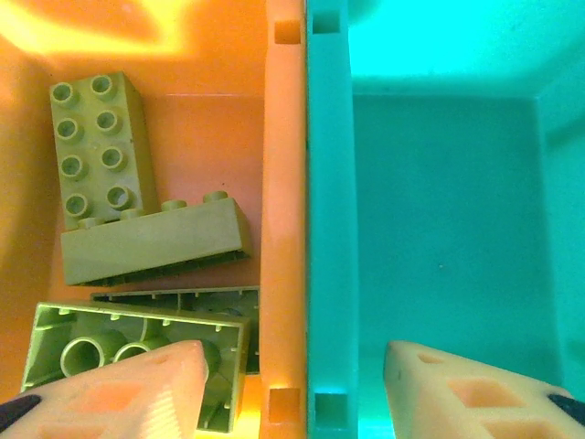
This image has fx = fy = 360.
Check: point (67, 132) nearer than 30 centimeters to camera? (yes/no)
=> Yes.
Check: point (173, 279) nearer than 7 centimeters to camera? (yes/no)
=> No.
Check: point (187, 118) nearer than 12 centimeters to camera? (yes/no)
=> No.
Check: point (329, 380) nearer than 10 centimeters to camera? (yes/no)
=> Yes.
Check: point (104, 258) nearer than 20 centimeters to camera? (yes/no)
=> Yes.
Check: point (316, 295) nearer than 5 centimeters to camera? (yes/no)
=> No.
